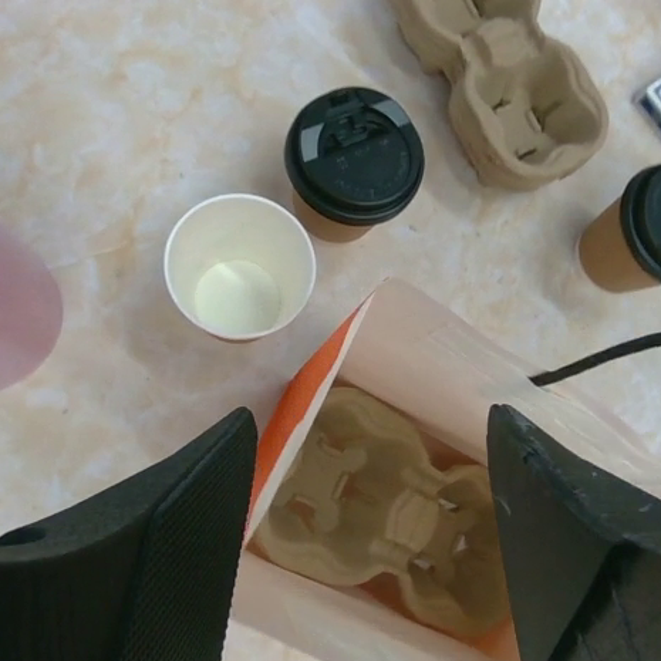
- Quick check: fingertips to the black lid at (x=354, y=149), along the approach axis, how far? Answer in m. No need to be exact.
- 0.26 metres
- I'd like the distance from the camera to the cup at (x=238, y=249). Answer in m. No need to be exact.
- 0.43 metres
- Could you tell me how far to the left or right the black lid at (x=354, y=149) is from the fingers? Answer in m. No need to be exact.
- 0.01 metres to the left
